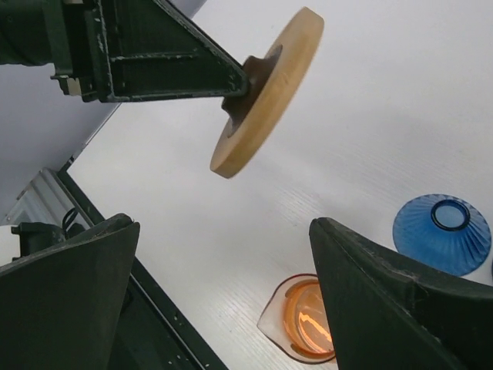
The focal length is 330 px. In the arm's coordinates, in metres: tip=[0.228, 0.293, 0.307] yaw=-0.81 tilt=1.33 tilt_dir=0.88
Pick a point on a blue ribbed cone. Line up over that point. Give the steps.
Blue ribbed cone: at (452, 253)
Where the gripper would land: (331, 294)
Offset right in the image ~ 0.133 m
Offset up in the image ~ 0.034 m
Image right, in the arm's axes = (cos(yaw), sin(yaw)) = (cos(-0.81), sin(-0.81)) = (0.689, -0.724)
Image up, in the arm's axes = (-sin(yaw), cos(yaw)) = (0.724, 0.689)
Move = offset right * image right + offset up * image up = 0.133 * (0.689, -0.724) + 0.034 * (0.724, 0.689) = (0.116, -0.073) m
New position = tip + move = (0.228, 0.293) + (0.116, -0.073) = (0.344, 0.220) m
Length of the move = sqrt(0.116**2 + (-0.073)**2) = 0.137 m
Lined up before moving (within 0.02 m)? 0.137 >= 0.02, so no
